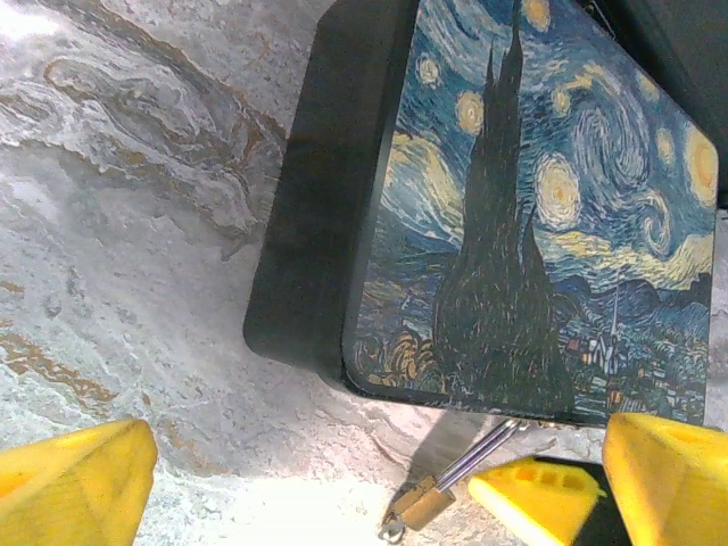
camera to the painted box @ (547,229) distance pls
Measure in cm. Write numbers in words.
Answer:
Eighteen centimetres.
What's the 3D distance the spot at pixel (600,29) to the painted box @ (547,229) (cm)? Write numbers in words.
Answer:
Eleven centimetres.
How far does the camera sit from the padlock @ (427,502) (cm)? Write numbers in words.
Answer:
Twenty-two centimetres.
